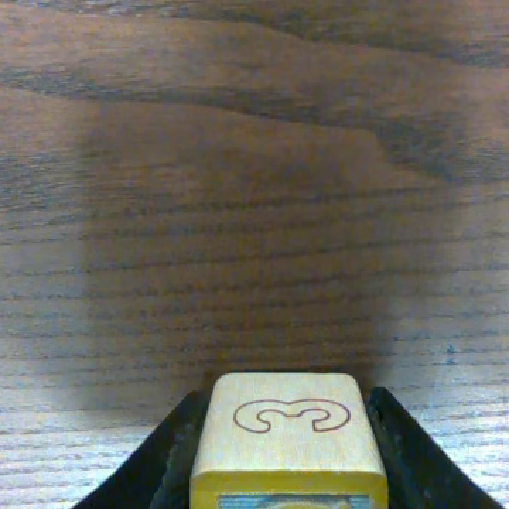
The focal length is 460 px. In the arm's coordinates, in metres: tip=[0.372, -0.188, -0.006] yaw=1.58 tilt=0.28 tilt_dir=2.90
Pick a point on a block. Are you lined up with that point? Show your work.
Block: at (287, 457)
Spot straight below the gripper: (275, 417)
Error right in the picture ~ 0.001 m
Error up in the picture ~ 0.007 m (measured in the arm's xy plane; from this camera angle, the point appears below the landing spot)
Picture right, in the arm's axes = (cos(yaw), sin(yaw)) = (cos(1.58), sin(1.58)) = (-0.009, 1.000)
Picture up, in the arm's axes = (-sin(yaw), cos(yaw)) = (-1.000, -0.009)
Move = error right * picture right + error up * picture up = 0.001 * (-0.009, 1.000) + 0.007 * (-1.000, -0.009) = (-0.007, 0.001) m
New position = tip + move = (0.372, -0.188) + (-0.007, 0.001) = (0.365, -0.187) m
Distance to move = sqrt((-0.007)**2 + 0.001**2) = 0.007 m
Lined up (within 0.02 m)? 0.007 < 0.02, so yes
